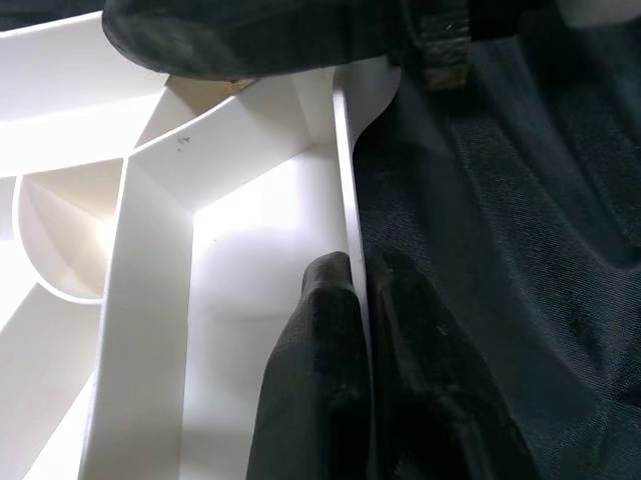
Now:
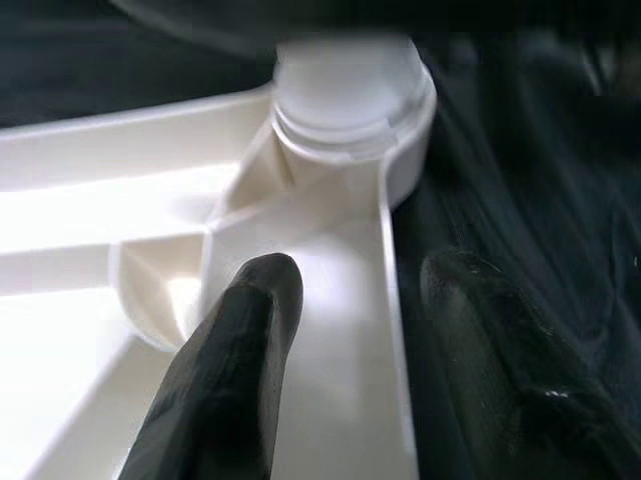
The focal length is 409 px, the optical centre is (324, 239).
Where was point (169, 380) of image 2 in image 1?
on the gripper
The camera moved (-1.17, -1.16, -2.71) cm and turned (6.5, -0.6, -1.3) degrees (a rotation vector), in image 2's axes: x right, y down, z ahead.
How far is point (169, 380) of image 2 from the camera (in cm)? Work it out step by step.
In image 1: it moves with the camera, so can't triangulate
Depth ≈ 6.0 cm
